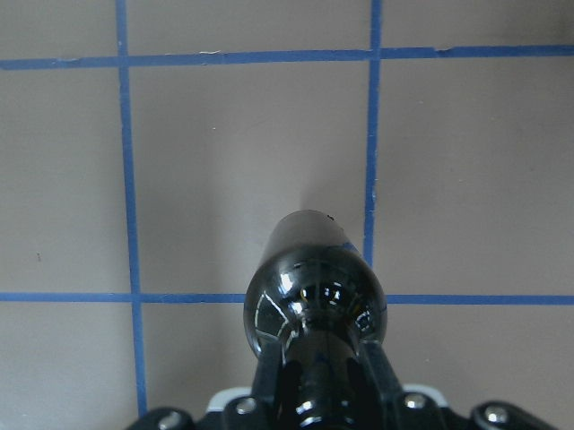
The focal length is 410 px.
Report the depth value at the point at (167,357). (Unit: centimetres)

47.0

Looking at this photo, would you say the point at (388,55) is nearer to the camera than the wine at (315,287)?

No.

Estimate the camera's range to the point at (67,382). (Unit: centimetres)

48.0

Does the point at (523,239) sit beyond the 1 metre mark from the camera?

No.

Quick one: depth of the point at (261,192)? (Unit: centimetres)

43.5

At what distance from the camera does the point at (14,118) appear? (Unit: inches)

17.1

